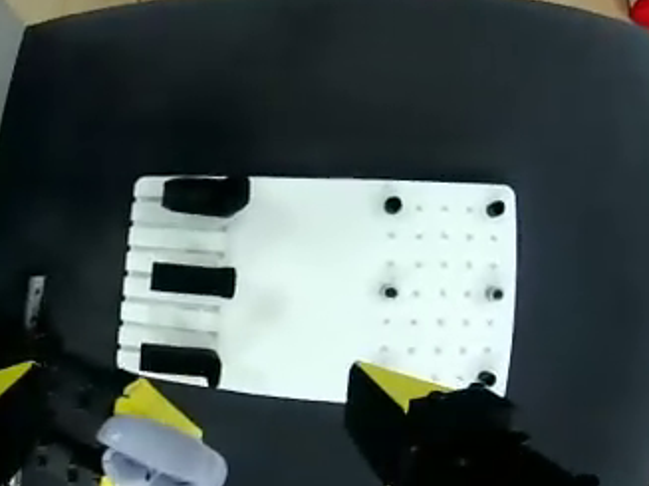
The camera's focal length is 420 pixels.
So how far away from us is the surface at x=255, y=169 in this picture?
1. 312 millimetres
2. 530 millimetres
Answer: 1. 312 millimetres
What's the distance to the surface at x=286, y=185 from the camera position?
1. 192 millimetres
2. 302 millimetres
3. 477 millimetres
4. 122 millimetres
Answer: 2. 302 millimetres
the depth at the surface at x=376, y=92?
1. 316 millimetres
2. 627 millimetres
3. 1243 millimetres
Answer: 1. 316 millimetres
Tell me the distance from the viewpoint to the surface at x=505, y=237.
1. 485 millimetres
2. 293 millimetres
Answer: 2. 293 millimetres
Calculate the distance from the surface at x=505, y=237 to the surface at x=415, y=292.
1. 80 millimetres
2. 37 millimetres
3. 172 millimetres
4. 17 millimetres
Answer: 1. 80 millimetres
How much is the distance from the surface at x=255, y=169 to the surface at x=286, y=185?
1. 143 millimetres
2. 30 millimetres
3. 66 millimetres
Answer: 2. 30 millimetres
